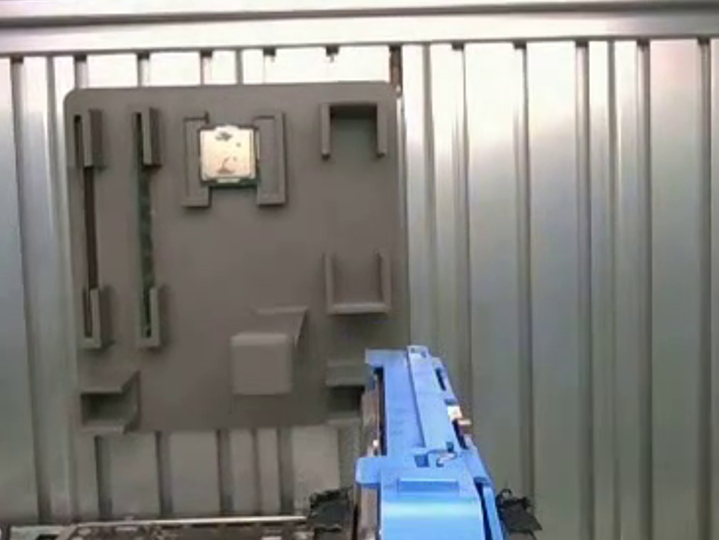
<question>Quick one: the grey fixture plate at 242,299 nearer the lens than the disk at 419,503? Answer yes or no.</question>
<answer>no</answer>
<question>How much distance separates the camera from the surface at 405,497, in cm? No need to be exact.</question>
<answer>13 centimetres</answer>
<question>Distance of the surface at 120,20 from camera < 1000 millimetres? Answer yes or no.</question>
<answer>yes</answer>
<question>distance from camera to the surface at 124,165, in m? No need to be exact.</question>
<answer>0.48 metres</answer>
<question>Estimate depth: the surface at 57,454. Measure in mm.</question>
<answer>509 millimetres</answer>
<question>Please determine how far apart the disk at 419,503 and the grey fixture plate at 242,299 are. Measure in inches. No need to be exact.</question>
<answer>15 inches</answer>
